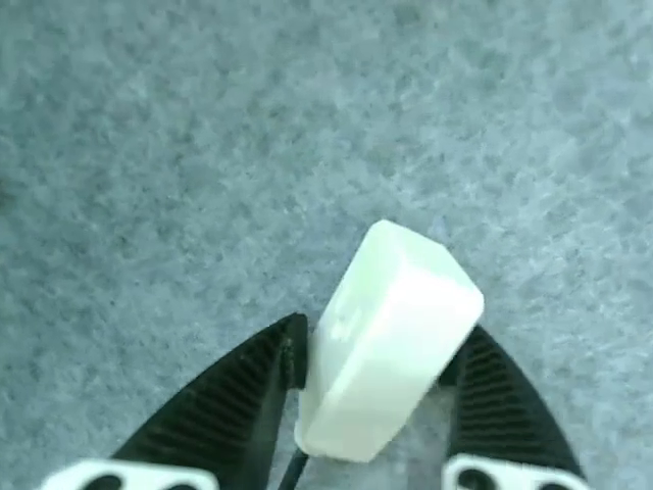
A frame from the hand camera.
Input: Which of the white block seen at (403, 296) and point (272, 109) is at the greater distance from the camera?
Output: Point (272, 109)
